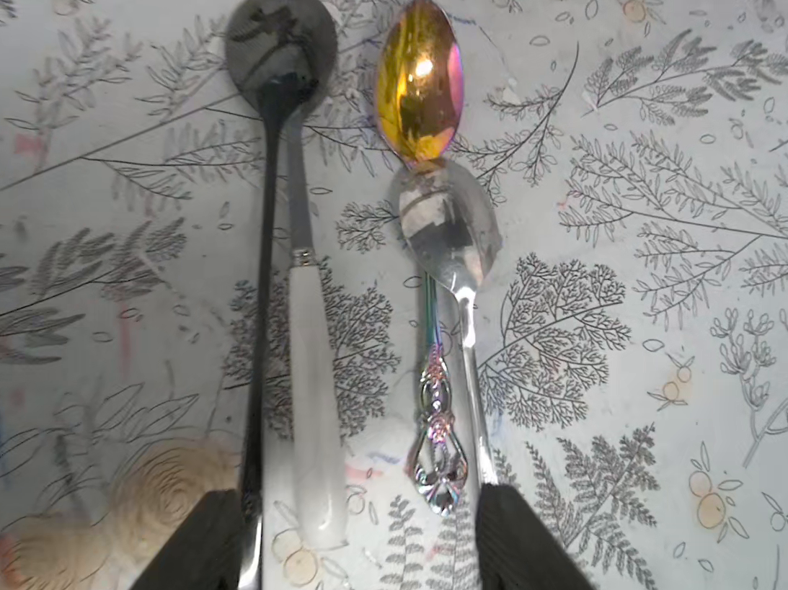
Q: how far is the spoon at x=279, y=38 off the gripper line vertically in the hand cam
Give it in cm. Round it. Count down as positive.
A: -7
Q: What distance along the pointing axis separates the jaws from the spoon at x=279, y=38 (cm)? Round it.
A: 12
Q: So is the spoon at x=279, y=38 left of the fingers, or right of them?
A: left
